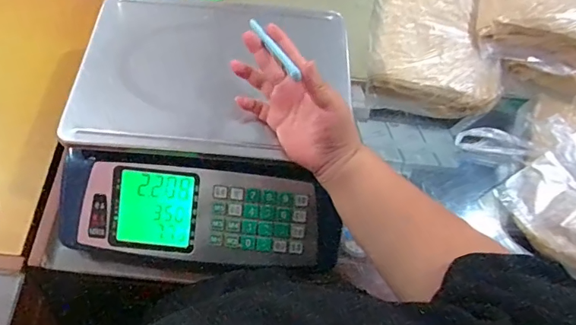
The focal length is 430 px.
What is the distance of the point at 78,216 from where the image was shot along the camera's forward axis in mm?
510

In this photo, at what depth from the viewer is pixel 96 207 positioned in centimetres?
50.8

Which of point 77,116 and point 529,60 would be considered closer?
point 77,116

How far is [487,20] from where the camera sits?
0.70 m

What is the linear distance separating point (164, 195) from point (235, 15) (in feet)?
0.85

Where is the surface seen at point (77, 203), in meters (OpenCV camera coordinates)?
(-0.257, 0.050, 0.510)

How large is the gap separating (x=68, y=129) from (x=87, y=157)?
1.78 inches

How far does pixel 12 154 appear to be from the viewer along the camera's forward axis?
58.9 cm

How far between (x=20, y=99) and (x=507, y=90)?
0.78 metres

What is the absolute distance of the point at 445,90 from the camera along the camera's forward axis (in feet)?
2.17

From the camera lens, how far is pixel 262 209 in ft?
1.72

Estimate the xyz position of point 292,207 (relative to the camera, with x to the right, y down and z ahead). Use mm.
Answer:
(5, 54, 526)

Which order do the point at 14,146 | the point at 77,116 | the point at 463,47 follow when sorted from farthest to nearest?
1. the point at 463,47
2. the point at 14,146
3. the point at 77,116

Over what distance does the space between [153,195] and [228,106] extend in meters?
0.14

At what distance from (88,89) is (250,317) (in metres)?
0.34

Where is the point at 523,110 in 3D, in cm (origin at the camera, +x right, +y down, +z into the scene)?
(37.7, -8.4, 72.0)

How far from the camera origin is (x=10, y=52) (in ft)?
2.18

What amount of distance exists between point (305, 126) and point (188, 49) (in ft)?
0.65

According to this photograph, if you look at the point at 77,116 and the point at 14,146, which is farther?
the point at 14,146

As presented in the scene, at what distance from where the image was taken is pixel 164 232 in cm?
52.4

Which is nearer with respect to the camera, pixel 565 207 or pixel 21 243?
pixel 21 243

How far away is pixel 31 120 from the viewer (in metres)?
0.61

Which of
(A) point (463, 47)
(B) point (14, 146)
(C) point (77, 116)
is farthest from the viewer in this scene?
(A) point (463, 47)
